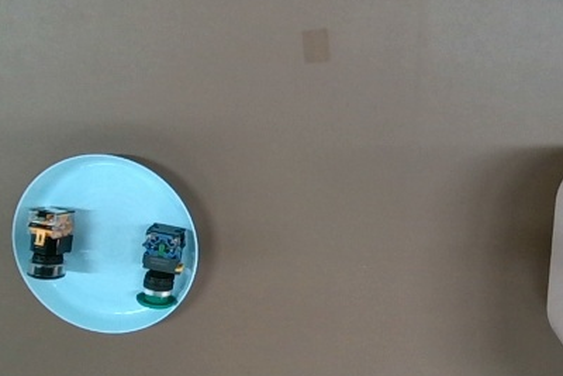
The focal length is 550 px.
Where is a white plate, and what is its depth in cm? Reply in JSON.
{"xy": [116, 193], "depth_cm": 53.2}
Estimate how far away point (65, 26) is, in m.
0.50
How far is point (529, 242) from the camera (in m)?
0.53
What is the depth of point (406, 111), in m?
0.51
